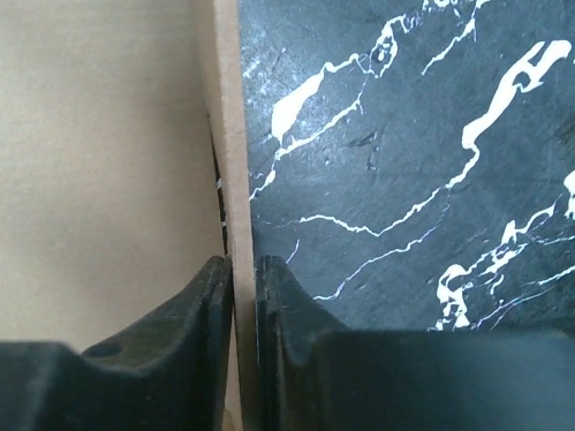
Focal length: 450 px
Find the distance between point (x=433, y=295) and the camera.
Approximately 193 millimetres
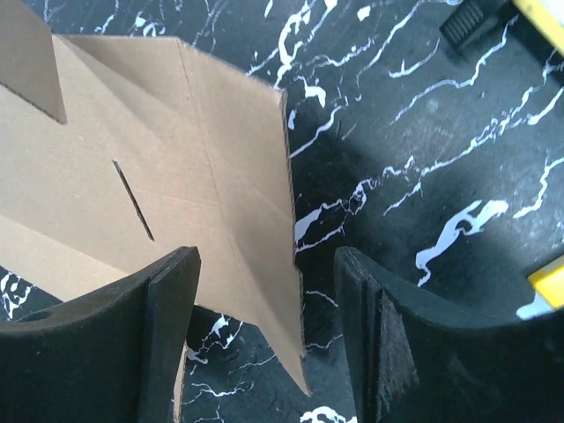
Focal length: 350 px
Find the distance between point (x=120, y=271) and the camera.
Approximately 289 millimetres
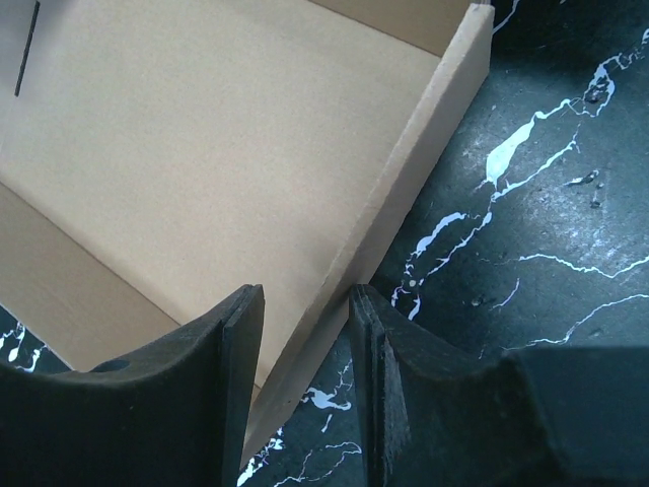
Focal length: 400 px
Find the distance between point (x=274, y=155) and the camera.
Approximately 191 millimetres
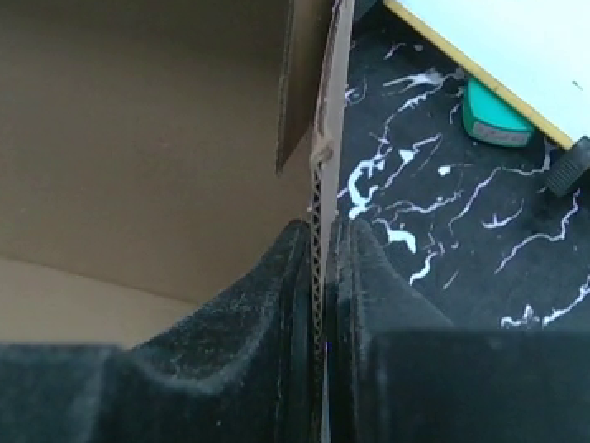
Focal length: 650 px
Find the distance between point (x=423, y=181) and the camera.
Approximately 329 millimetres
